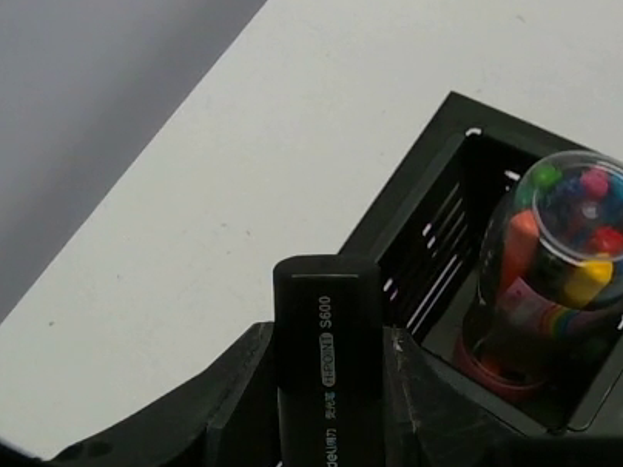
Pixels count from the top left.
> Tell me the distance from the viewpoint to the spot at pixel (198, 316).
0.367 metres
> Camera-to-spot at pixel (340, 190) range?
0.370 metres
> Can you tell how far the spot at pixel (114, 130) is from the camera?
0.446 metres
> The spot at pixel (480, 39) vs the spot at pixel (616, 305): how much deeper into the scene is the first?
0.216 metres
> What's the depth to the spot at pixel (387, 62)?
0.397 metres
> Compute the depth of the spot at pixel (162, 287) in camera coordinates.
0.383 metres
